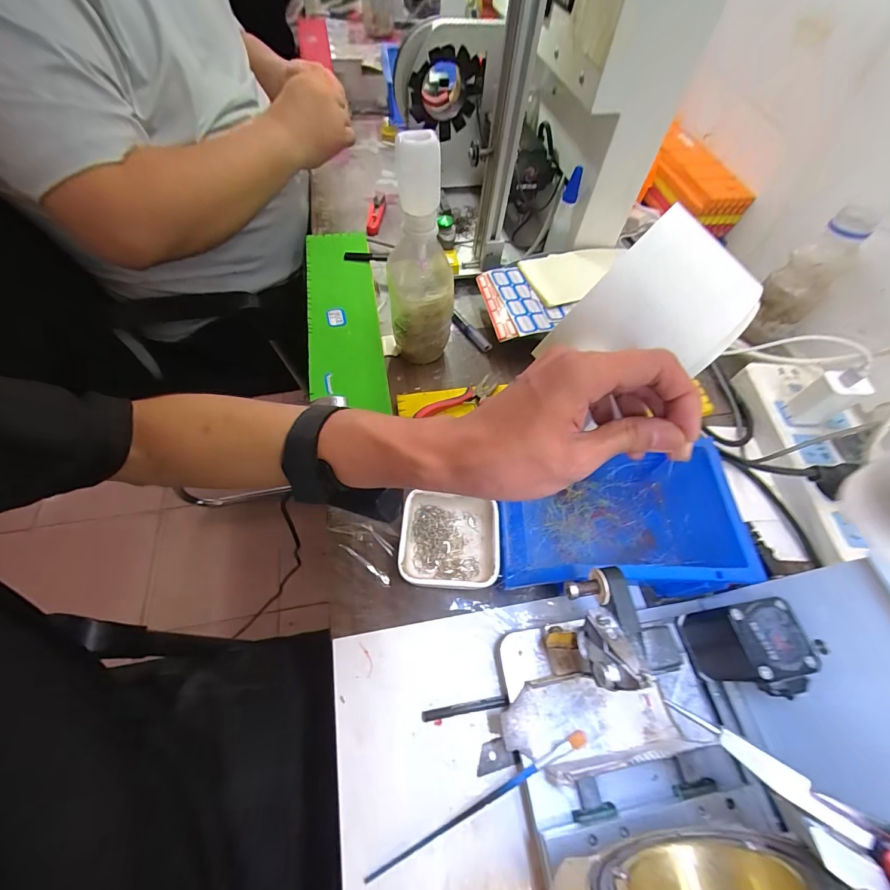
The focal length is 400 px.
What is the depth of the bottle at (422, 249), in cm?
39.9
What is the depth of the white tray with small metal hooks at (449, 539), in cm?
33.8
